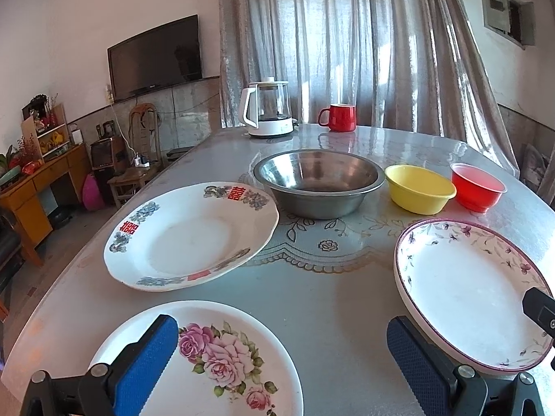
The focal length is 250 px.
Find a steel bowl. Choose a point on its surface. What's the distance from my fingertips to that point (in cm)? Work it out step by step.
Where the fingertips would meet: pixel (281, 308), depth ≈ 13.1 cm
Steel bowl: pixel (321, 182), depth ≈ 36.2 cm
Ahead = object depth - fingertip depth = 36.2 - 13.1 = 23.1 cm
Right of the fingertips ≈ 5.8 cm
Down from the fingertips ≈ -12.4 cm
Straight-line distance = √(ahead² + right² + down²) = √(23.1² + 5.8² + (-12.4)²) = 26.9 cm
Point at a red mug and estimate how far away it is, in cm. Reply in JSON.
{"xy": [339, 117], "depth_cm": 68.3}
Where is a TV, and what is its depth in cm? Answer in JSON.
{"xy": [153, 60], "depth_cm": 150.1}
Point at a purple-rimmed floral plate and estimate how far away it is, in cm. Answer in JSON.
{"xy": [468, 288], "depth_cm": 19.7}
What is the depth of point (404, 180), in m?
0.361
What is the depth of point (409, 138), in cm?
68.6
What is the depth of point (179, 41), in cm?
141.0
